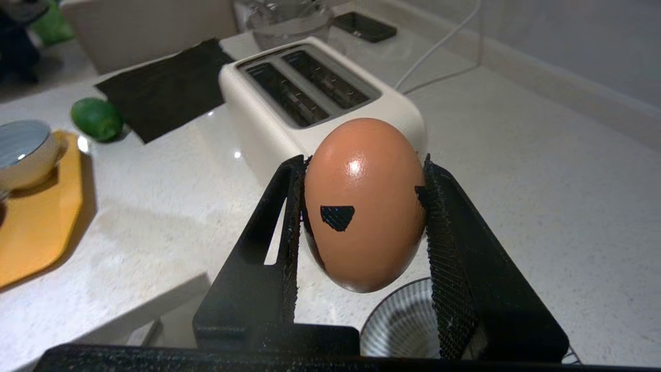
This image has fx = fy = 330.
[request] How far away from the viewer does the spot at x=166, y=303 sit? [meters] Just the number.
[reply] 0.367
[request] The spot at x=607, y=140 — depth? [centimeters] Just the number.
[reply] 47.4
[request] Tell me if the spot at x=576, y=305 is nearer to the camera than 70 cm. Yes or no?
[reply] yes
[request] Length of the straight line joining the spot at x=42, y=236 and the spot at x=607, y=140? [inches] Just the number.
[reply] 30.5
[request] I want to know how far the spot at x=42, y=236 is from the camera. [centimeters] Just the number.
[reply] 41.7
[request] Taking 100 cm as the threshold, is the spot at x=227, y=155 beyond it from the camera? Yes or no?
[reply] no
